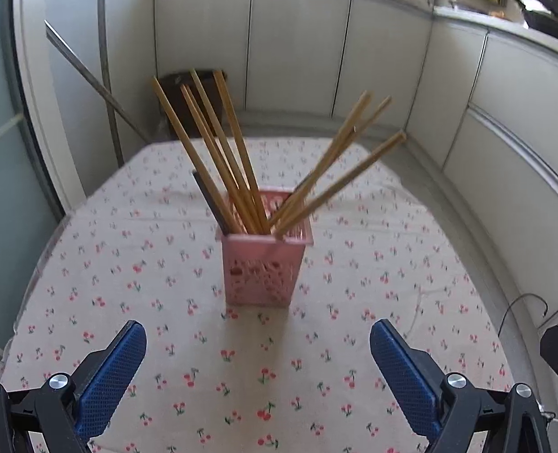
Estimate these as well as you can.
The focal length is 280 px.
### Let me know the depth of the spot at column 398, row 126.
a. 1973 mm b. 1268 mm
b

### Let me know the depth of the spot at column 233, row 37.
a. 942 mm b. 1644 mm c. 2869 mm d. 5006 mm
a

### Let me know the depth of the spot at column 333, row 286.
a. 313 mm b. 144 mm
a

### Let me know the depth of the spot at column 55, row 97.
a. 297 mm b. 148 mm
a

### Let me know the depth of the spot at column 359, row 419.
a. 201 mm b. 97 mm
a

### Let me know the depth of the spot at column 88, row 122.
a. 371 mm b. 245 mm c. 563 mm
c

